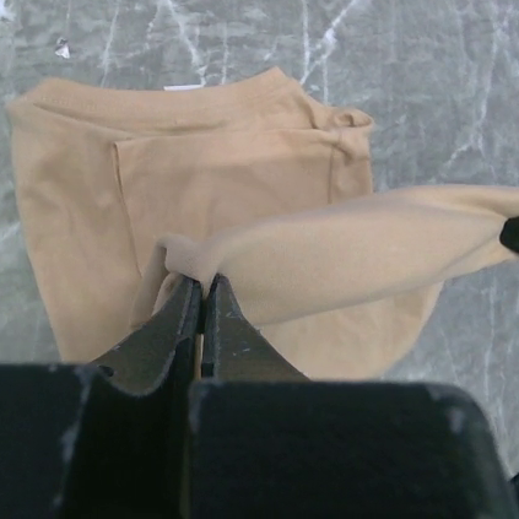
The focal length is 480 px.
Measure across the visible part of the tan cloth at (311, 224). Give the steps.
Actual size ≈ 25.5 cm
Endpoints: (18, 204), (495, 237)
Apparent size = √((495 - 18)² + (237 - 204)²) = 478 px
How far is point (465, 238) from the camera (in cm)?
22.1
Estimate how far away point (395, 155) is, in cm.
43.7
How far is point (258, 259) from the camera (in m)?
0.161
